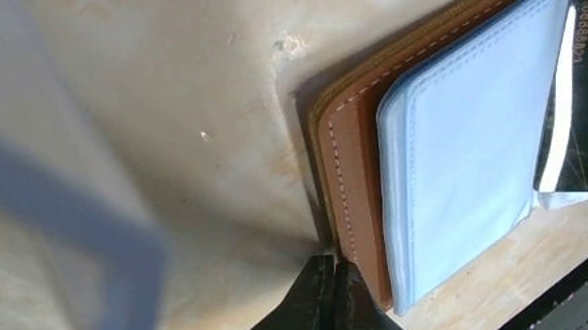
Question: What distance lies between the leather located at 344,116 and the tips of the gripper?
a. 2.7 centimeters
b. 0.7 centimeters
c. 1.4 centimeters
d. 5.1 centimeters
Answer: d.

